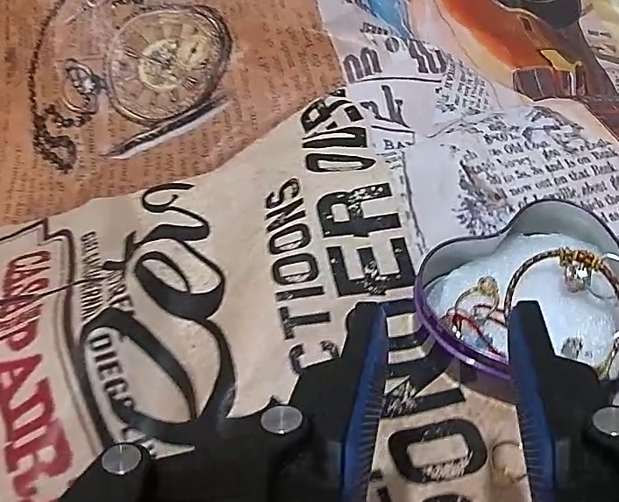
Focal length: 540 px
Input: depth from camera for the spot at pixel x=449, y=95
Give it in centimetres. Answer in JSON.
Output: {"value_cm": 40.0}
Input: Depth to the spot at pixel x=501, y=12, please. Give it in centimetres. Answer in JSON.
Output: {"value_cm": 53.9}
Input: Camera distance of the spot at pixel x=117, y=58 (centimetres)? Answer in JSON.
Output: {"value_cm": 47.3}
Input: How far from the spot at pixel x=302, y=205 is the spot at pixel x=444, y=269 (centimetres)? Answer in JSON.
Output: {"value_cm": 8.7}
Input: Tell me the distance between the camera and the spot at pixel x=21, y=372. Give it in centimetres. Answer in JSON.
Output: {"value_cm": 24.5}
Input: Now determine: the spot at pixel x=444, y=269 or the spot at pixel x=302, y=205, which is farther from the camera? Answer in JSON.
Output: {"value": "spot at pixel x=302, y=205"}
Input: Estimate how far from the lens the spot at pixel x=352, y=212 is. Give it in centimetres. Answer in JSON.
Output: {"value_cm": 27.8}
